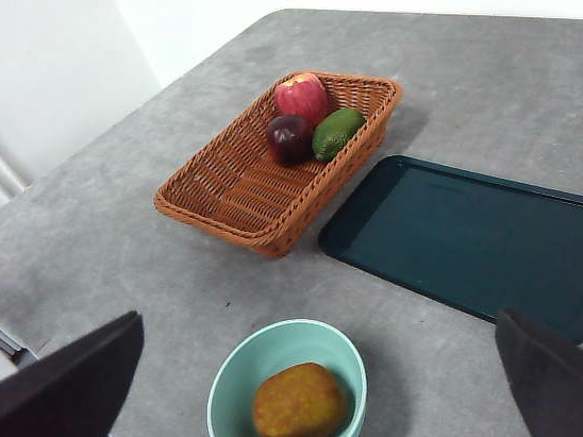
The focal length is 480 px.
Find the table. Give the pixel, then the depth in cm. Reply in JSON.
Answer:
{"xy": [131, 255], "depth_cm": 59.6}

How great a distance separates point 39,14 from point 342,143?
1.086 metres

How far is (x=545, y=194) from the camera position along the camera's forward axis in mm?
464

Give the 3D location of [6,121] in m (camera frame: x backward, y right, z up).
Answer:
(-1.317, -0.751, 0.257)

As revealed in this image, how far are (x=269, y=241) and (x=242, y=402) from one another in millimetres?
145

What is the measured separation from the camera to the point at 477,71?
2.152 feet

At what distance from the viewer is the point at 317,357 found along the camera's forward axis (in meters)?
0.399

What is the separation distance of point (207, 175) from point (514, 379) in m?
0.521

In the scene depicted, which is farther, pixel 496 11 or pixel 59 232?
pixel 496 11

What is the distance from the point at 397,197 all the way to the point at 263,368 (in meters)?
0.241

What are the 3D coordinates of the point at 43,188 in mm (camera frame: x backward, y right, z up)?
(-774, -386, 47)

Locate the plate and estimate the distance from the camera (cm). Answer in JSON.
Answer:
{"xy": [481, 245], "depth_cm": 44.8}

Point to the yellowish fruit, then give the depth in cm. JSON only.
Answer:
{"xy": [301, 406], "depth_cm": 34.8}

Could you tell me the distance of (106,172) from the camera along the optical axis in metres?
0.753

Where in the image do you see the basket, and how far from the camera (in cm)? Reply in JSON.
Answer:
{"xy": [248, 191], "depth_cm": 60.2}

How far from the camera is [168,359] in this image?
47.0 cm

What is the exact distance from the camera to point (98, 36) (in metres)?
1.369

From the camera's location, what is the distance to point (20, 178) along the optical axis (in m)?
1.393

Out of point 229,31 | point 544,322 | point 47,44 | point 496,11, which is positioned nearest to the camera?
point 544,322

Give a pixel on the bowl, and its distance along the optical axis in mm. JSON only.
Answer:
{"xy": [237, 383], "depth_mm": 380}

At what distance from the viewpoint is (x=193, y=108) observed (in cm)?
82.1

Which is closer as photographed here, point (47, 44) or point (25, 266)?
point (25, 266)
